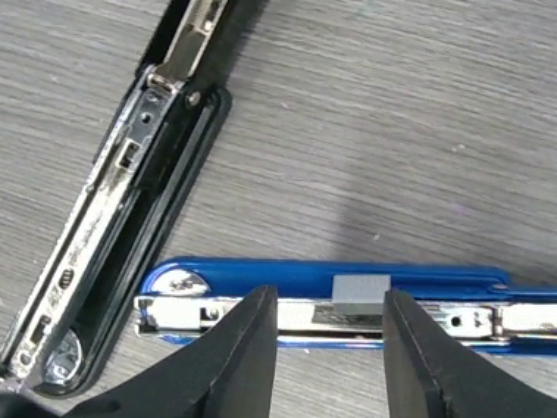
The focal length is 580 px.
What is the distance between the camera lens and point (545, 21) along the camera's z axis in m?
0.215

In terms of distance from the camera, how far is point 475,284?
0.216m

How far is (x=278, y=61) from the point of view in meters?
0.242

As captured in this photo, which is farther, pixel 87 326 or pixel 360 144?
pixel 87 326

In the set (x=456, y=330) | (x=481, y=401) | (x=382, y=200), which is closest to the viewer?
(x=481, y=401)

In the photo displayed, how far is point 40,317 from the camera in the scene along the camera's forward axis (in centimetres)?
23.8

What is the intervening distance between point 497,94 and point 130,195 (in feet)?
0.487

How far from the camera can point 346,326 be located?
0.211m

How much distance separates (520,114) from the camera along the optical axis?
0.218 metres

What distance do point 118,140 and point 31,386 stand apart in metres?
0.107

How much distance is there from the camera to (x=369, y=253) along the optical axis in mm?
234

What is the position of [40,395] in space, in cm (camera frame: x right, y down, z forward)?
(-10.5, 8.3, 26.4)

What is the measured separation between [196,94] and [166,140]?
2.1 cm

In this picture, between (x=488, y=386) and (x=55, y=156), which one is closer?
(x=488, y=386)

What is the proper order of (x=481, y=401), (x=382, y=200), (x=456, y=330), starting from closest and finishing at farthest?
(x=481, y=401) → (x=456, y=330) → (x=382, y=200)

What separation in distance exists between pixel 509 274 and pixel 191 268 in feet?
0.429

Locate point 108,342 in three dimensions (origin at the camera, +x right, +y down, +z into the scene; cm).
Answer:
(-7.4, 5.8, 25.8)

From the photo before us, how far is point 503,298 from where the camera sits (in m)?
0.202

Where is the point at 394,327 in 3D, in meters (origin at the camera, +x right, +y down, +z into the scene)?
(0.024, 0.024, 0.116)

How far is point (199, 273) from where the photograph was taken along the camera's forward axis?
0.811 feet

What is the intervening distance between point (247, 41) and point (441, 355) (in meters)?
0.183

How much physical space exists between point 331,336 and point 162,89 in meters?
0.113

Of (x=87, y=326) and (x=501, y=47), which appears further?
(x=87, y=326)
